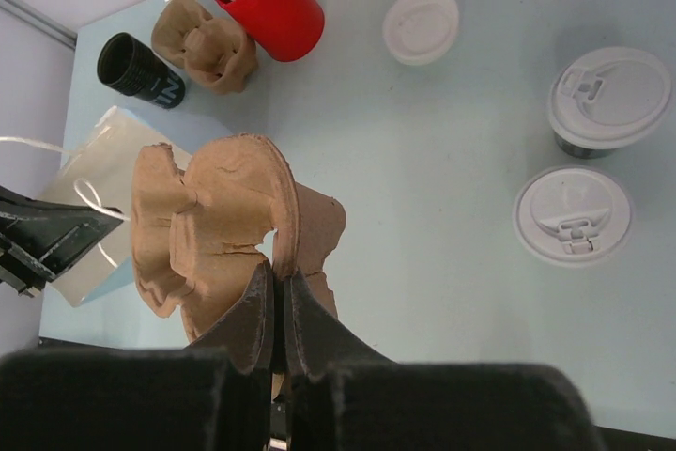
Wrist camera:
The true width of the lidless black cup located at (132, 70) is 76 mm.
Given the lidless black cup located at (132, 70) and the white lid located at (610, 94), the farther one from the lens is the lidless black cup.
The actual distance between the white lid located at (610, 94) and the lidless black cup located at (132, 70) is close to 596 mm.
